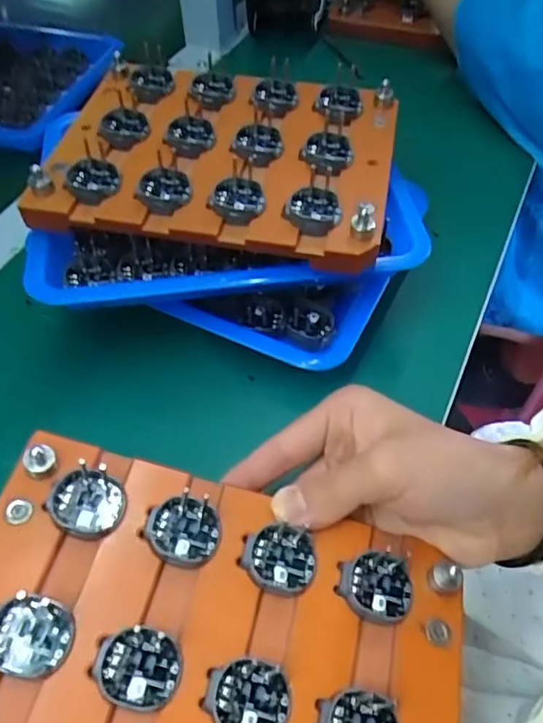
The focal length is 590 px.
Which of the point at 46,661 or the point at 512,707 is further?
the point at 512,707

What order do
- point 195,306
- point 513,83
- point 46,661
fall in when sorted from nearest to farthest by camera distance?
point 46,661 < point 195,306 < point 513,83

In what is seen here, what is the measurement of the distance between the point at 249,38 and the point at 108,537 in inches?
19.68

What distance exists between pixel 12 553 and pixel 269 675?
10.6 centimetres

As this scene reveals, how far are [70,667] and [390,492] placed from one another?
0.432 ft

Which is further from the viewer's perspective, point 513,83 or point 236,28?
point 236,28

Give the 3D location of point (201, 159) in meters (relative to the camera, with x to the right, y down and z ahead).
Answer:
(-0.040, -0.114, 0.331)

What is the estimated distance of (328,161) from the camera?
32.0cm

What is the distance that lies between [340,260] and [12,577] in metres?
0.20

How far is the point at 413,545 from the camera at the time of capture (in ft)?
0.82

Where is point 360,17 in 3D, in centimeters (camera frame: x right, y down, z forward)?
(8.5, -32.7, 55.6)

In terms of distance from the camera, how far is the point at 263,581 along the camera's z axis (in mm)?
227

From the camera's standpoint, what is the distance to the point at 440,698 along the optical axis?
0.22m

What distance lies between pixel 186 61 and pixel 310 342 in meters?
0.36

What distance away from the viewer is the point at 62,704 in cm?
19.8

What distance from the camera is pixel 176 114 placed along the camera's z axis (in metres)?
0.34

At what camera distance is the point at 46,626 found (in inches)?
8.14

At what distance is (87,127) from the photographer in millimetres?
348

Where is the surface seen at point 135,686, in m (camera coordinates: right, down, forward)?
(-0.047, 0.112, 0.201)

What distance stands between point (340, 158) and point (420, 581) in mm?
221

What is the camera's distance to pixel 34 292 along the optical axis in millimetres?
299

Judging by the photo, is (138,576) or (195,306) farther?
(195,306)

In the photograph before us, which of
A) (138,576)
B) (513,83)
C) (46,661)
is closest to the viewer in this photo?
(46,661)
